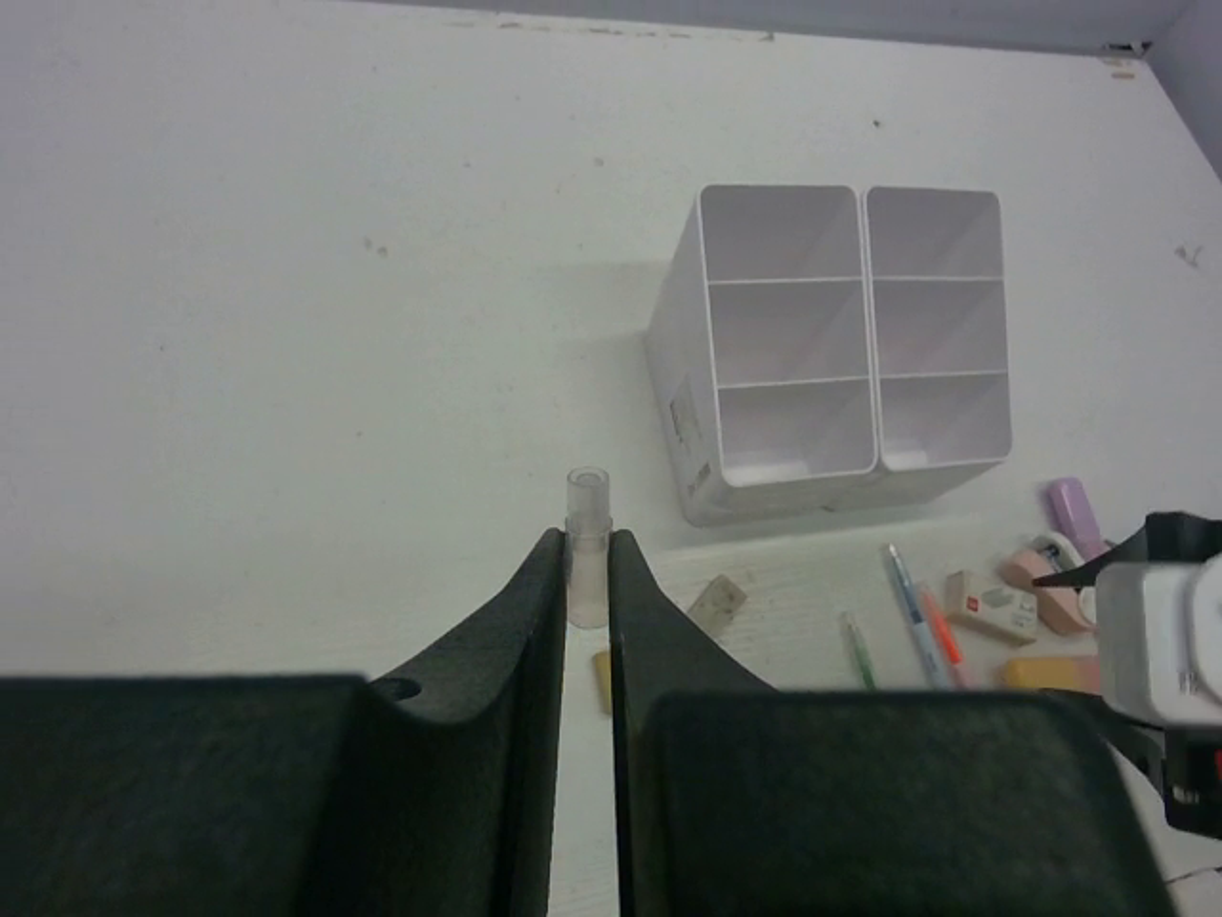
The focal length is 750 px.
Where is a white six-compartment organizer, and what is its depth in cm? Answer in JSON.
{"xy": [829, 363], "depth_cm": 44.5}
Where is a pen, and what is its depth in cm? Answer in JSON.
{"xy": [919, 625], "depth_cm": 45.1}
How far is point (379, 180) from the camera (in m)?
0.507
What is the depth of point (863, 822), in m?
0.034
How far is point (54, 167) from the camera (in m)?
0.459
